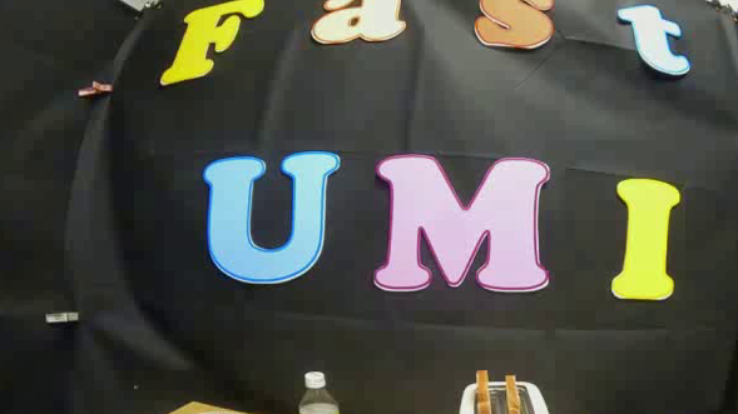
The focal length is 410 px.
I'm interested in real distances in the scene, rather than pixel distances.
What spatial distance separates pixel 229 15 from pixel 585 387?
55.97 inches

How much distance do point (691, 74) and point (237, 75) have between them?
112.9 cm

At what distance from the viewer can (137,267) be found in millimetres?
921

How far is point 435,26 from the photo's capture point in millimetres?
886

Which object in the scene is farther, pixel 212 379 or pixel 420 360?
pixel 212 379

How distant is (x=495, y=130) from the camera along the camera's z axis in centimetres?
81.3

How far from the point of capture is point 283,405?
79.1 cm

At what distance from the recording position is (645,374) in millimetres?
654

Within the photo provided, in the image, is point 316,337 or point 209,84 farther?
point 209,84

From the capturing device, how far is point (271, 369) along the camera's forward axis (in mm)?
808

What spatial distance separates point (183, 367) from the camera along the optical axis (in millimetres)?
862

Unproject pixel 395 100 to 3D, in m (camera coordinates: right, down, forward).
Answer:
(0.045, -0.264, 0.865)

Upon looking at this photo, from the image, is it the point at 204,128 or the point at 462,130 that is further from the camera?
the point at 204,128

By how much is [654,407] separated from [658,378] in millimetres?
83

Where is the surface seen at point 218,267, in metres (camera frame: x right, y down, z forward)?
(-0.341, 0.134, 0.867)

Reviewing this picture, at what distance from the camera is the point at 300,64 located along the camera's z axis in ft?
3.049

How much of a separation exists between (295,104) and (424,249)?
0.477m

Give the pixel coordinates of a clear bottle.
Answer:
(318, 412)
